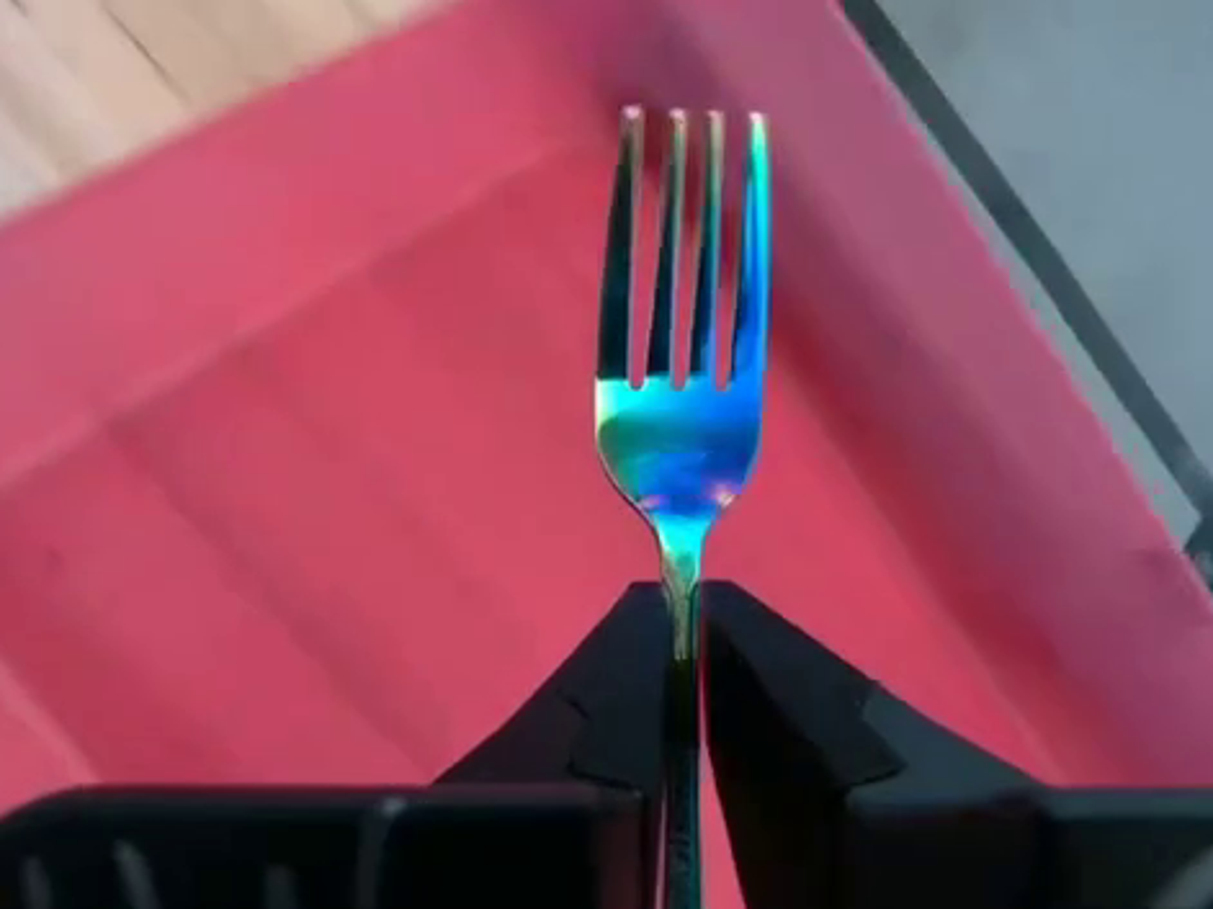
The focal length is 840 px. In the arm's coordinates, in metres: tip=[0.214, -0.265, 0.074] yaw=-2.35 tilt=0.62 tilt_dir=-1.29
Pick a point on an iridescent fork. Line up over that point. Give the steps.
Iridescent fork: pixel (688, 392)
Where the gripper would land: (540, 612)
Offset right in the image ≈ -0.005 m (as if seen from straight overhead; perspective puts the point's pixel right of the landing spot)
Offset up in the image ≈ 0.026 m
Image right, in the arm's axes = (cos(yaw), sin(yaw)) = (cos(-2.35), sin(-2.35)) = (-0.703, -0.711)
Image up, in the arm's axes = (-sin(yaw), cos(yaw)) = (0.711, -0.703)
Move = offset right · image right + offset up · image up = -0.005 · (-0.703, -0.711) + 0.026 · (0.711, -0.703) = (0.022, -0.015) m
New position = tip + move = (0.214, -0.265) + (0.022, -0.015) = (0.236, -0.280) m
Distance to move = √(0.022² + (-0.015)²) = 0.027 m
Lined up before the move (within 0.02 m)? 0.027 ≥ 0.02, so no
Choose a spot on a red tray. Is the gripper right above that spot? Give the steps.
Red tray: pixel (310, 516)
Where the gripper would land: (540, 612)
Offset right in the image ≈ -0.049 m
Offset up in the image ≈ 0.019 m
Image right, in the arm's axes = (cos(yaw), sin(yaw)) = (cos(-2.35), sin(-2.35)) = (-0.703, -0.711)
Image up, in the arm's axes = (-sin(yaw), cos(yaw)) = (0.711, -0.703)
Move = offset right · image right + offset up · image up = -0.049 · (-0.703, -0.711) + 0.019 · (0.711, -0.703) = (0.048, 0.021) m
New position = tip + move = (0.214, -0.265) + (0.048, 0.021) = (0.262, -0.244) m
Distance to move = √(0.048² + 0.021²) = 0.052 m
Lined up (within 0.02 m)? 0.052 ≥ 0.02, so no
